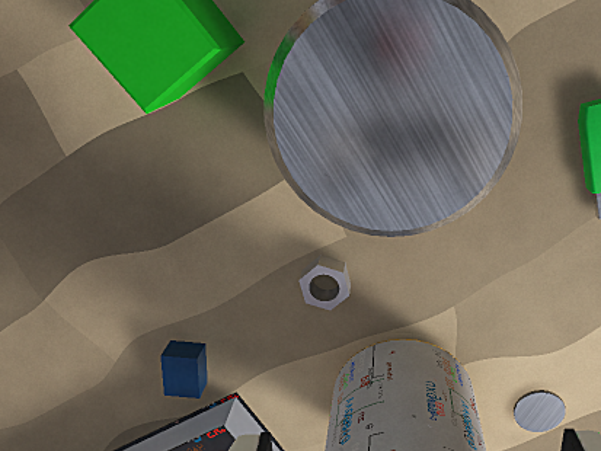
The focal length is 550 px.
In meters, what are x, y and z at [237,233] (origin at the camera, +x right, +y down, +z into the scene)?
(-0.026, 0.004, 0.240)

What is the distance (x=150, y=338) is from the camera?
267 mm

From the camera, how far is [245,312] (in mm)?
254

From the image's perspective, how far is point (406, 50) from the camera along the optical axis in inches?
6.61

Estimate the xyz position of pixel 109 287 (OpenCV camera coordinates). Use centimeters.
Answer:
(-8.5, 2.8, 25.9)

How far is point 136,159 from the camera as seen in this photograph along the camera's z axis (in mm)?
234

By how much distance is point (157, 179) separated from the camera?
23.6 cm

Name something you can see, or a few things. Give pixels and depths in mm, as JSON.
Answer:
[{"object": "block", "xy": [184, 368], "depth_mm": 256}, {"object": "cube", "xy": [156, 31], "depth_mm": 179}, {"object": "coin", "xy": [539, 410], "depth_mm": 249}, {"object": "nut", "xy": [325, 294], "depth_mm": 240}]

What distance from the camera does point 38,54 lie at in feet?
0.733

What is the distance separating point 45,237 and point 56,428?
0.110 m

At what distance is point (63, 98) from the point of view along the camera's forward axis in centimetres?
22.8

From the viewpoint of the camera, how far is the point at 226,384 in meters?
0.272
